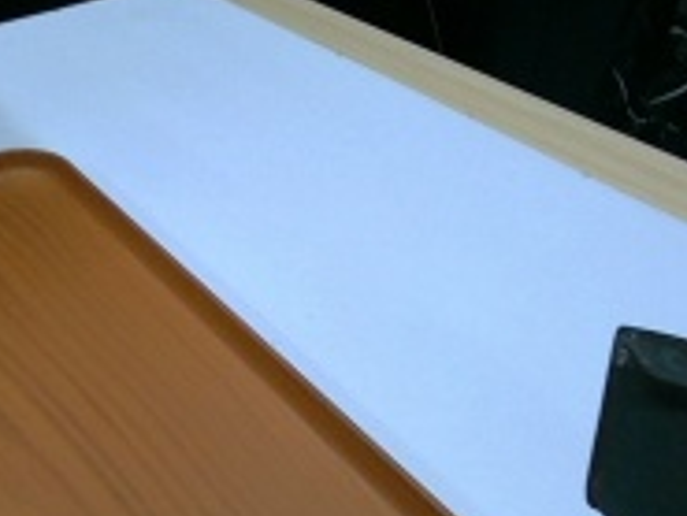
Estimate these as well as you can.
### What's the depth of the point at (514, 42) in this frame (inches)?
around 63.3 inches

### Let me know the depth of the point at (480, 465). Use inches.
around 11.9 inches

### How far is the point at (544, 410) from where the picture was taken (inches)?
around 13.0 inches

